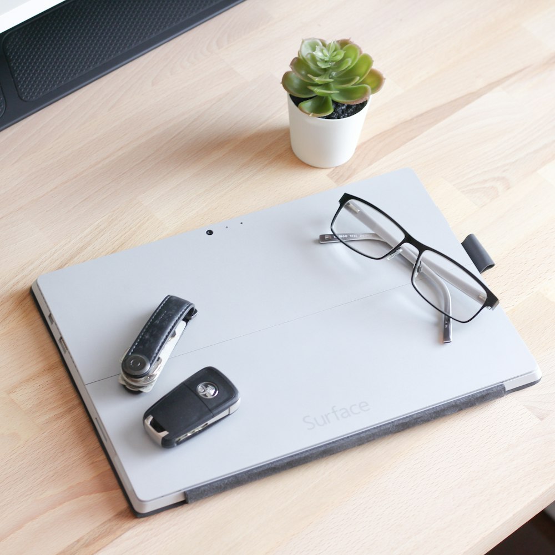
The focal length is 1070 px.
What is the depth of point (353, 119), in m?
0.813
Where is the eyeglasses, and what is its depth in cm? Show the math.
Pixel: (422, 256)
Opposite edges: (338, 210), (493, 308)
Span in the image = √((493 - 338)² + (308 - 210)²) = 183 px
Real span ≈ 13.4 cm
Distance = focal length · real span / span in the image = 1070 · 13.4 / 183 = 78.3 cm
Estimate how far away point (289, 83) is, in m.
0.807
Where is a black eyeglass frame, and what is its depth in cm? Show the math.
Pixel: (421, 251)
Opposite edges: (339, 206), (494, 307)
Span in the image = √((494 - 339)² + (307 - 206)²) = 185 px
Real span ≈ 13.4 cm
Distance = focal length · real span / span in the image = 1070 · 13.4 / 185 = 77.5 cm
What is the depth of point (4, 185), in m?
0.828
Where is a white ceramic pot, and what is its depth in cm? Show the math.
Pixel: (323, 136)
Opposite edges: (290, 133), (358, 139)
Span in the image = √((358 - 290)² + (139 - 133)²) = 68 px
Real span ≈ 5.3 cm
Distance = focal length · real span / span in the image = 1070 · 5.3 / 68 = 83.4 cm
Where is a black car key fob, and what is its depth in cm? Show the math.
Pixel: (191, 407)
Opposite edges: (148, 434), (231, 383)
Span in the image = √((231 - 148)² + (434 - 383)²) = 97 px
Real span ≈ 6.4 cm
Distance = focal length · real span / span in the image = 1070 · 6.4 / 97 = 70.6 cm
